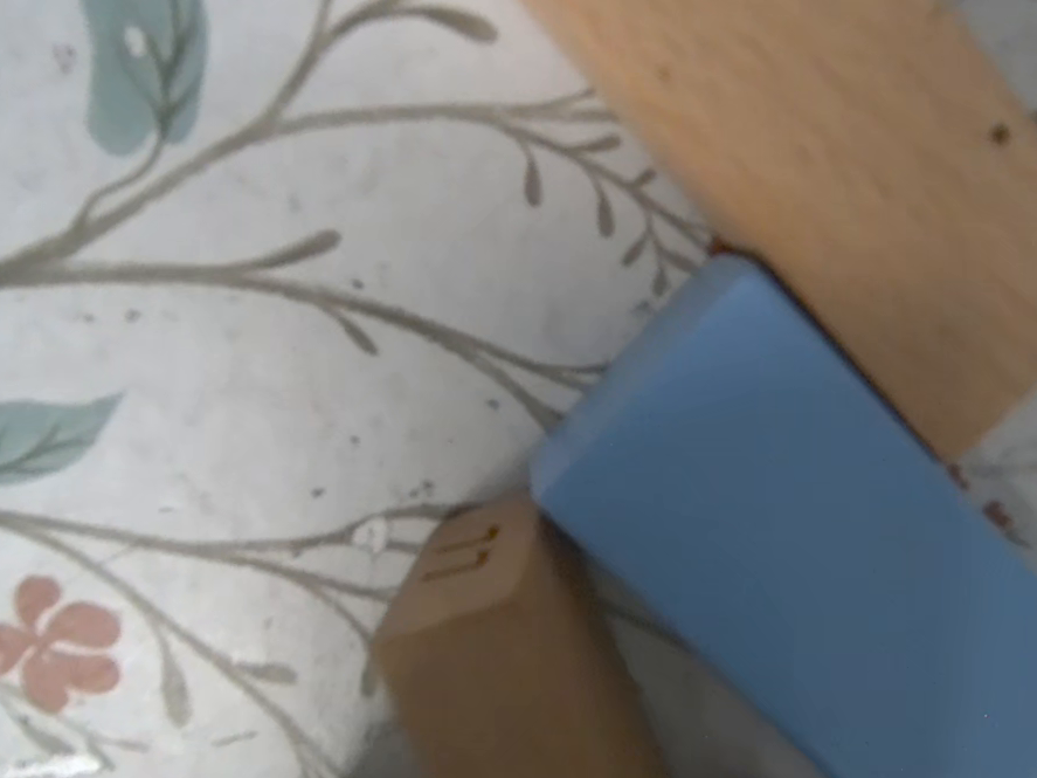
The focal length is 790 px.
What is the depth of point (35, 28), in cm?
7.6
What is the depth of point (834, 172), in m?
0.071
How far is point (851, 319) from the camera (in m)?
0.074
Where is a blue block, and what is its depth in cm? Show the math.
Location: (735, 474)
Opposite edges: (725, 678), (938, 464)
Apparent size = sqrt((938 - 725)**2 + (678 - 464)**2) = 302 px
Actual size ~ 2.9 cm
Distance from the camera = focal length * actual size / apparent size = 790 * 2.9 / 302 = 7.6 cm
